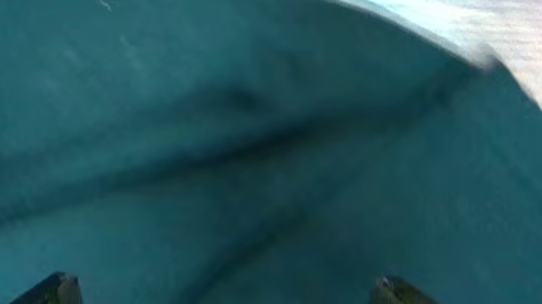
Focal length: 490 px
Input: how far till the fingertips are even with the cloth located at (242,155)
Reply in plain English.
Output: The cloth located at (242,155) lies ahead of the gripper tips, along the gripper axis, by 10.2 cm.
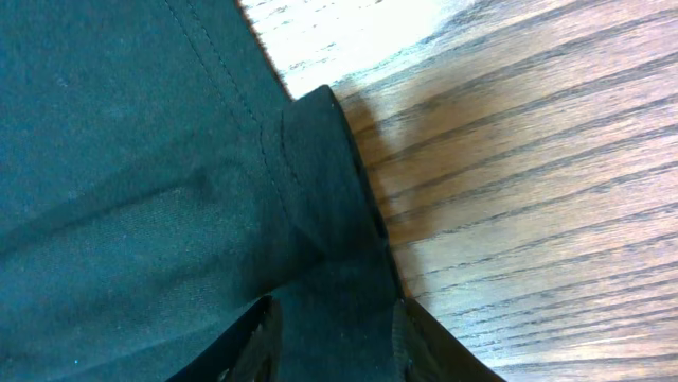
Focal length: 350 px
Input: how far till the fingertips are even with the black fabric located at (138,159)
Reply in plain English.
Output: The black fabric located at (138,159) lies ahead of the gripper tips, along the gripper axis, by 4.1 cm.
